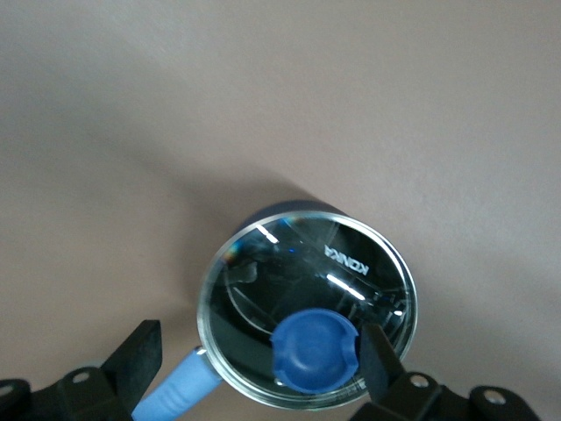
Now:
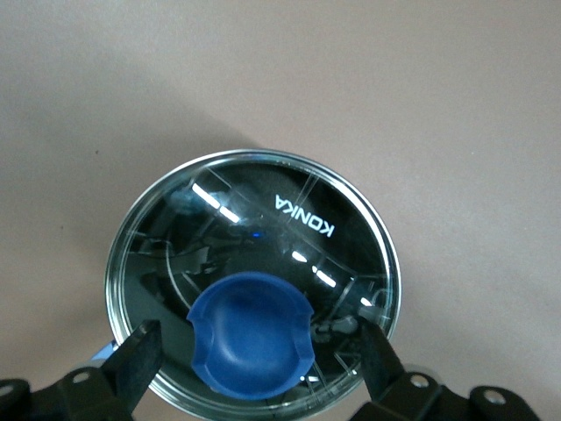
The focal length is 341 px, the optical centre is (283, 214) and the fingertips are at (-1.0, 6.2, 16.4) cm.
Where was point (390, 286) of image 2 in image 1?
[408, 297]
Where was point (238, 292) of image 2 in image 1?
[304, 322]
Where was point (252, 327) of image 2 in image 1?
[313, 345]
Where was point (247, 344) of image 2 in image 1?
[310, 356]
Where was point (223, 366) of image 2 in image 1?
[294, 371]
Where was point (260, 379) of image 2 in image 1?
[320, 379]
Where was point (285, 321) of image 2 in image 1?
[336, 340]
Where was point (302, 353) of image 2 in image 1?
[349, 361]
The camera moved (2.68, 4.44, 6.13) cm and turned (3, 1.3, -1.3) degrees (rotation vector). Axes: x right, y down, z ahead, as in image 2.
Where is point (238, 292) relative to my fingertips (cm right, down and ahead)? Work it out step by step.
Match in image 1: (304, 322)
Lens distortion: small
Corrected for the turn = (304, 322) rotated by (-3, -1.3, 1.3) degrees = (294, 342)
Shift in x = 294 - 238 = 56 px
Pixels from centre = 294 - 283 = 11 px
Depth = (focal length * move right - pixels from centre * move ahead) / shift = (341 * 2.68 - 11 * 6.13) / 56 = (913.88 - 67.43) / 56 = 846.45 / 56 = 15.1 cm
Right of the camera = (x - centre x) * depth / focal length = (238 - 283) * 15.1 / 341 = -2.0 cm
Down from the camera = (y - centre y) * depth / focal length = (292 - 214) * 15.1 / 341 = 3.5 cm
From the fingertips = (right, down, depth) - fingertips = (-2.0, 3.5, 15.1) - (-1.0, 6.2, 16.4) = (-1.0, -2.7, -1.3) cm
Is that point where the fingertips would close? no
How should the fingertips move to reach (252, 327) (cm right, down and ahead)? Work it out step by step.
Match in image 1: (313, 345)
Lens distortion: small
Corrected for the turn = (313, 345) rotated by (-3, -1.3, 1.3) degrees = (303, 366)
Shift in x = 303 - 252 = 51 px
Pixels from centre = 303 - 283 = 20 px
Depth = (focal length * move right - pixels from centre * move ahead) / shift = (341 * 2.68 - 20 * 6.13) / 51 = (913.88 - 122.6) / 51 = 791.28 / 51 = 15.5 cm
Right of the camera = (x - centre x) * depth / focal length = (252 - 283) * 15.5 / 341 = -1.4 cm
Down from the camera = (y - centre y) * depth / focal length = (327 - 214) * 15.5 / 341 = 5.1 cm
From the fingertips = (right, down, depth) - fingertips = (-1.4, 5.1, 15.5) - (-1.0, 6.2, 16.4) = (-0.4, -1.1, -0.9) cm
Is that point where the fingertips would close? maybe
